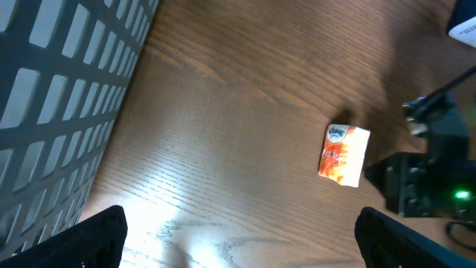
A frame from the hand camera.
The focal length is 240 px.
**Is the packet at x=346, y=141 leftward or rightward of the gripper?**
Right, I think.

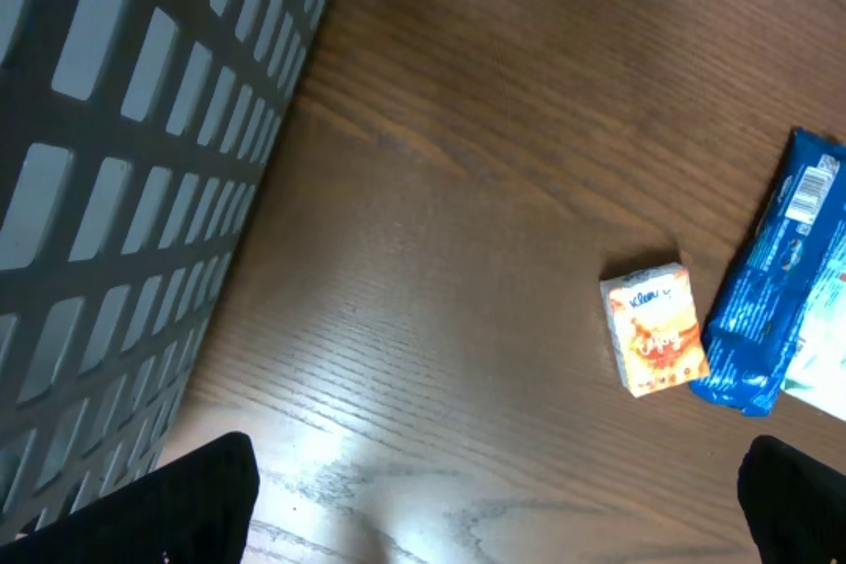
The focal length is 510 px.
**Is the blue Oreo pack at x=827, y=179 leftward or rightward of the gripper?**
Right, I think.

